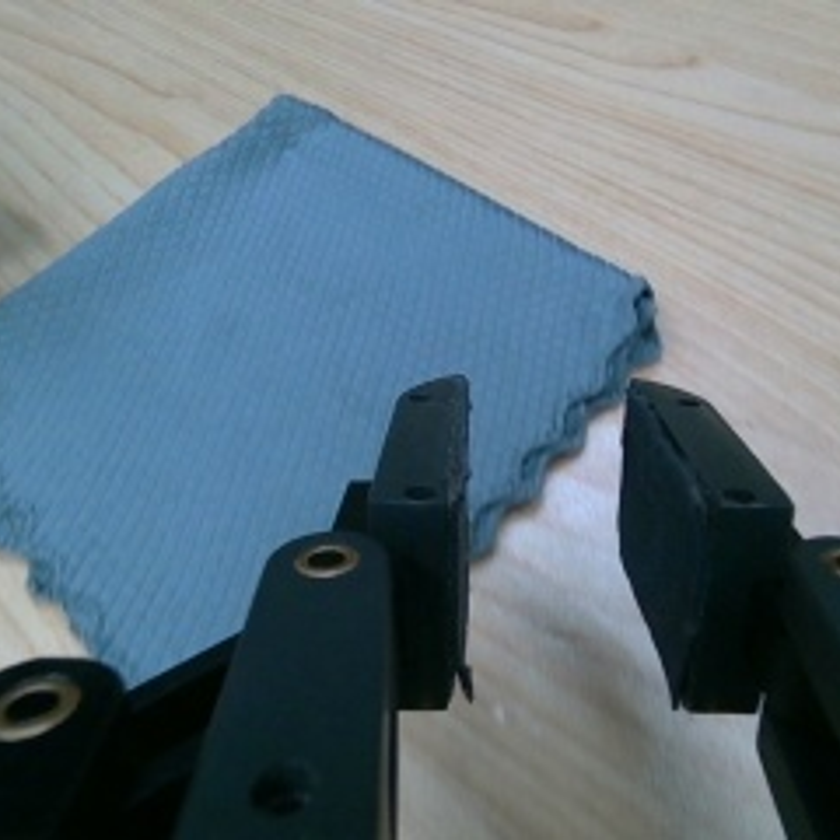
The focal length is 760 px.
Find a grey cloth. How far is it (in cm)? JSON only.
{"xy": [148, 411], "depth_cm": 16.2}
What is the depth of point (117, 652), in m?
0.132
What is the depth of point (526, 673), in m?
0.125
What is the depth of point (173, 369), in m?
0.167
